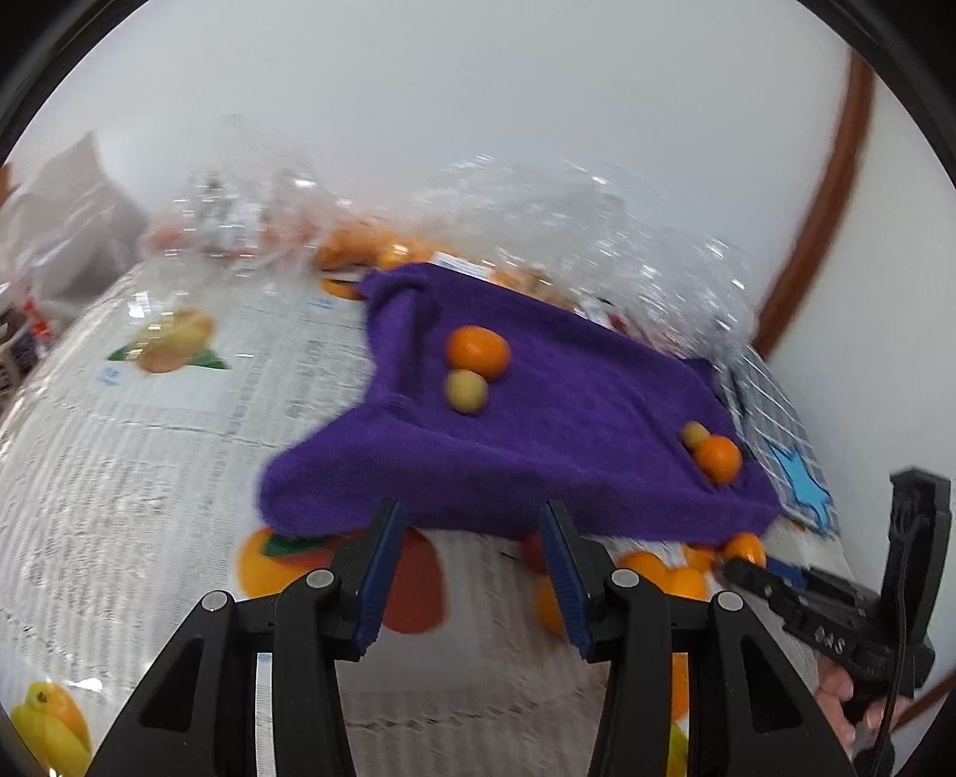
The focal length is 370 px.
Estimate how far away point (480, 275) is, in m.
0.339
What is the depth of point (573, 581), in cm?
7.8
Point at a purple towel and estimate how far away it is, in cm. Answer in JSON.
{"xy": [582, 422], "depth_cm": 26.1}
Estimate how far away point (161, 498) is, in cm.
11.1
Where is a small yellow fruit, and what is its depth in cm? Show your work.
Location: (466, 389)
Edge pixels: (463, 413), (468, 370)
Size in the image = √((468 - 463)² + (413 - 370)²) = 43 px
Actual size ≈ 2.5 cm
Depth = focal length × actual size / size in the image = 370 × 2.5 / 43 = 21.5 cm
